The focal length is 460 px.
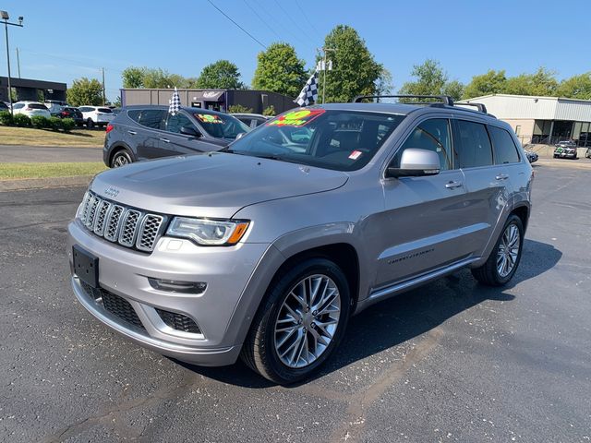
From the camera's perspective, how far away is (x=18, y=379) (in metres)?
2.83

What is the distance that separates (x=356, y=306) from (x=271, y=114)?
4124 centimetres

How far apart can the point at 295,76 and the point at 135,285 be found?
80.0m

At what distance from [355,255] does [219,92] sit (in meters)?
44.9

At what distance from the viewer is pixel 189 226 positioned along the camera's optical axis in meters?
2.53

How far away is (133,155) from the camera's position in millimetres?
9594

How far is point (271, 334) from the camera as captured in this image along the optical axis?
9.03ft

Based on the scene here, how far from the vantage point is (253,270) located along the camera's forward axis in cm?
251

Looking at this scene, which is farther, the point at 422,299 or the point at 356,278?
the point at 422,299

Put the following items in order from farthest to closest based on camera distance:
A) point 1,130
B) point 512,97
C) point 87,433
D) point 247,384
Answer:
point 512,97, point 1,130, point 247,384, point 87,433

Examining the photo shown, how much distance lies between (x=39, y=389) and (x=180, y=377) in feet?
2.68

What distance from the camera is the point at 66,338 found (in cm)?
335

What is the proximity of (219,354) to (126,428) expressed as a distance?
614 mm

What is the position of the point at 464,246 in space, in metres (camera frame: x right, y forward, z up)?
(1.56, 4.25, -0.23)

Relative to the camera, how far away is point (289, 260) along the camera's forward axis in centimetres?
275

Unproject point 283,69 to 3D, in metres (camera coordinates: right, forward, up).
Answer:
(-2.11, 78.19, 25.65)

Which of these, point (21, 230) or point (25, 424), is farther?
point (21, 230)

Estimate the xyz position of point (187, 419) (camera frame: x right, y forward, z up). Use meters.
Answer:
(-0.60, 2.58, -1.11)

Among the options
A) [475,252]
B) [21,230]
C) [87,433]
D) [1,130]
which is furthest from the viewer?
[1,130]

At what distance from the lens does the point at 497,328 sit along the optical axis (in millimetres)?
4137

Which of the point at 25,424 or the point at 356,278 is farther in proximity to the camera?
the point at 356,278

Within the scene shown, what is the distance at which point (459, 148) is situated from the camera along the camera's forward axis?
14.0ft

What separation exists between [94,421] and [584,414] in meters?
2.93
